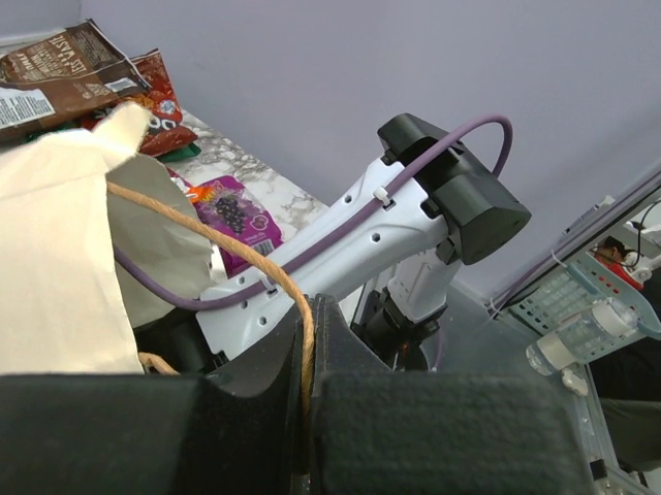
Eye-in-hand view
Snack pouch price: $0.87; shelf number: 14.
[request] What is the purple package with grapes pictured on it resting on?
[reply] A marbled white surface
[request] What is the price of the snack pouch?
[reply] $0.87
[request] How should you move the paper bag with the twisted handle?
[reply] Lift it gently by its handle and keep it upright so the paper doesn't tear.
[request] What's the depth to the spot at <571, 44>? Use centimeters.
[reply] Depth: 60.2 centimetres.
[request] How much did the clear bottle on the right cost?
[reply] I can't tell its price from what I see.
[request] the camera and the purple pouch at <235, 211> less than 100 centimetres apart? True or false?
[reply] True.
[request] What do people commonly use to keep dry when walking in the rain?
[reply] An umbrella
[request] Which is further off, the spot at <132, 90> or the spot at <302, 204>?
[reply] The spot at <302, 204> is the more distant one.
